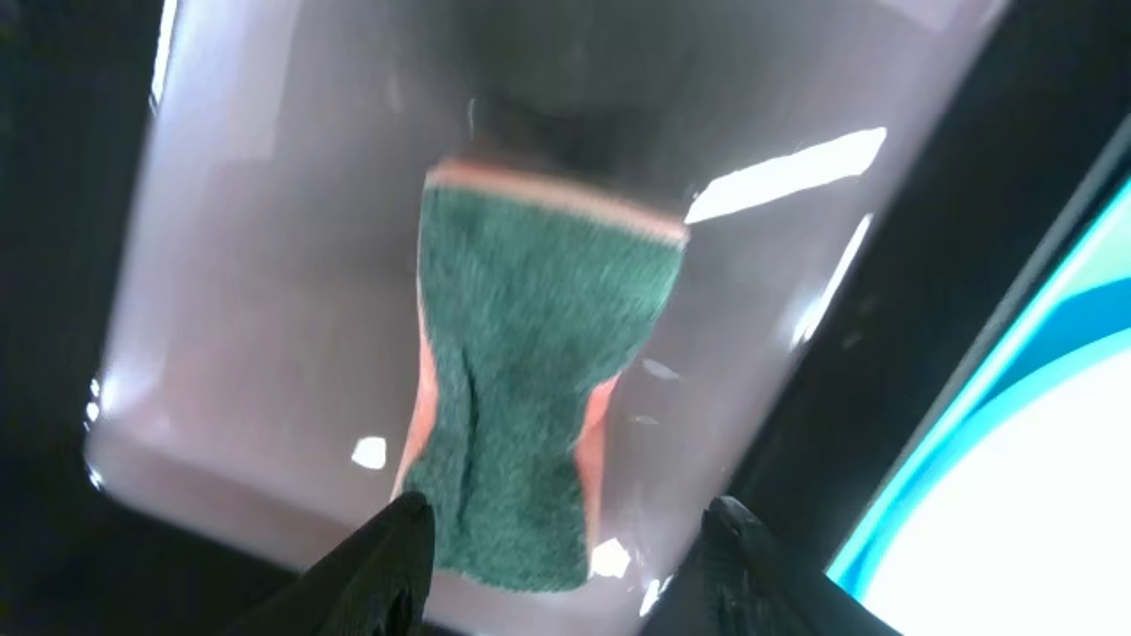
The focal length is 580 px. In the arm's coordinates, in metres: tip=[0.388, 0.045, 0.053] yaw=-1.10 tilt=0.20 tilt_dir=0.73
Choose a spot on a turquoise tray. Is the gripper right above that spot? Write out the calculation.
Turquoise tray: pixel (1024, 363)
Where the gripper would land: (570, 438)
Gap right in the image ≈ 0.103 m
Gap up in the image ≈ 0.016 m
Image right, in the arm's axes = (cos(yaw), sin(yaw)) = (cos(-1.10), sin(-1.10)) = (0.454, -0.891)
Image up, in the arm's axes = (-sin(yaw), cos(yaw)) = (0.891, 0.454)
Move = gap right × image right + gap up × image up = 0.103 × (0.454, -0.891) + 0.016 × (0.891, 0.454) = (0.061, -0.085) m
New position = tip + move = (0.388, 0.045) + (0.061, -0.085) = (0.449, -0.040) m
Distance to move = √(0.061² + (-0.085)²) = 0.105 m
Lined up (within 0.02 m)? 0.105 ≥ 0.02, so no
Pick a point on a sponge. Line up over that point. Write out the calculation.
Sponge: pixel (531, 391)
Where the gripper would land: (570, 438)
Gap right in the image ≈ -0.008 m
Gap up in the image ≈ 0.012 m
Image right, in the arm's axes = (cos(yaw), sin(yaw)) = (cos(-1.10), sin(-1.10)) = (0.454, -0.891)
Image up, in the arm's axes = (-sin(yaw), cos(yaw)) = (0.891, 0.454)
Move = gap right × image right + gap up × image up = -0.008 × (0.454, -0.891) + 0.012 × (0.891, 0.454) = (0.007, 0.013) m
New position = tip + move = (0.388, 0.045) + (0.007, 0.013) = (0.395, 0.058) m
Distance to move = √(0.007² + 0.013²) = 0.015 m
Lined up to begin with (within 0.02 m)? 0.015 < 0.02, so yes
